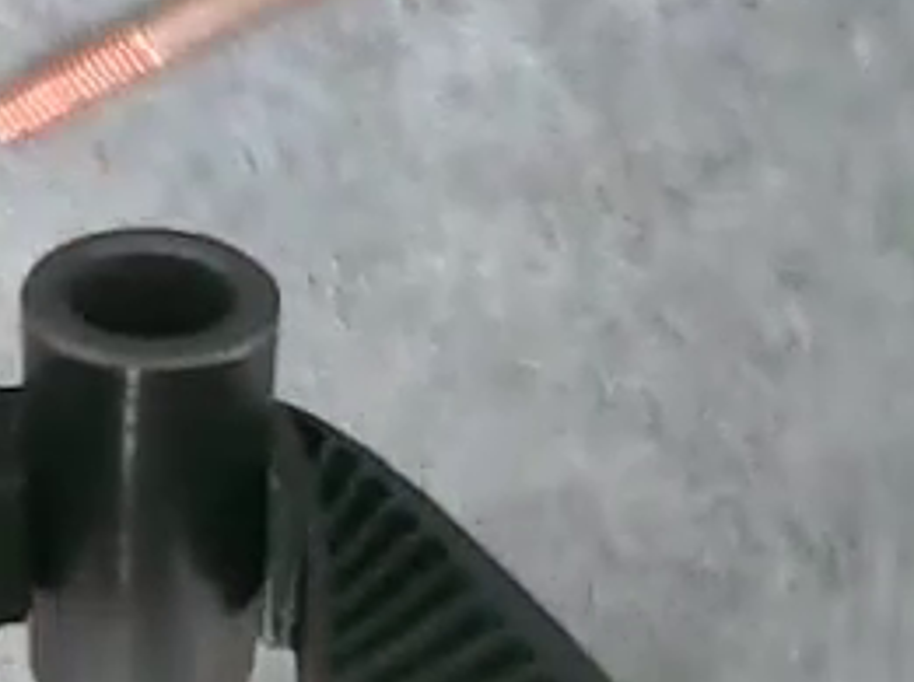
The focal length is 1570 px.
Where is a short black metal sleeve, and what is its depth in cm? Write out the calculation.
Pixel: (145, 431)
Endpoints: (28, 479), (266, 485)
Size in the image = sqrt((266 - 28)^2 + (485 - 479)^2) = 238 px
Real size ≈ 1.8 cm
Depth = focal length * real size / size in the image = 1570 * 1.8 / 238 = 11.9 cm
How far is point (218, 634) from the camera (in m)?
0.128
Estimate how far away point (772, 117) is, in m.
0.244
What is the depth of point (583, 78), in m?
0.244
